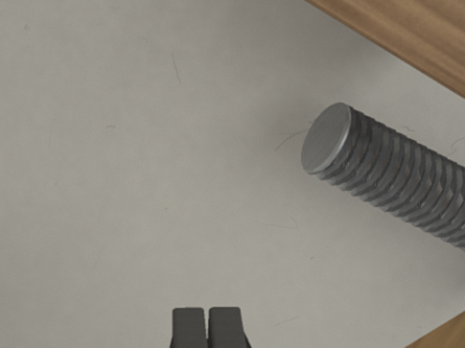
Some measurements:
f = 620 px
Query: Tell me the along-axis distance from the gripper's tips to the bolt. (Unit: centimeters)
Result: 2.7 cm.
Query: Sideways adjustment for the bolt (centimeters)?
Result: Right by 6.3 cm.
